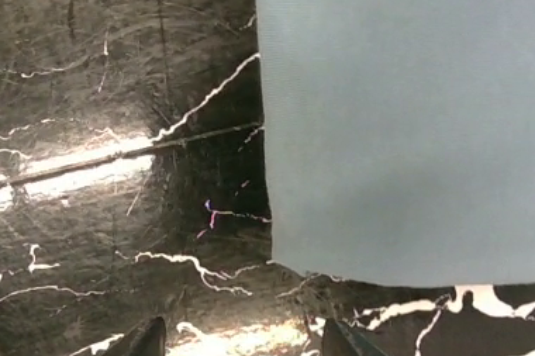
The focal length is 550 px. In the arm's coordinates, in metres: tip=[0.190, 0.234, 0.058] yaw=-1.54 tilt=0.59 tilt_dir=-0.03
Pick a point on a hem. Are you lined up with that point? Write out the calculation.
Hem: at (465, 276)
Spot straight below the gripper: (236, 274)
Gap right in the picture ≈ 0.071 m
Gap up in the picture ≈ 0.007 m
Picture right, in the arm's axes = (cos(yaw), sin(yaw)) = (cos(-1.54), sin(-1.54)) = (0.031, -1.000)
Picture up, in the arm's axes = (-sin(yaw), cos(yaw)) = (1.000, 0.031)
Move = gap right × picture right + gap up × picture up = 0.071 × (0.031, -1.000) + 0.007 × (1.000, 0.031) = (0.009, -0.071) m
Target = tip + move = (0.190, 0.234) + (0.009, -0.071) = (0.199, 0.163) m
Length of the move = √(0.009² + (-0.071)²) = 0.072 m
Lined up (within 0.02 m)? 0.072 ≥ 0.02, so no
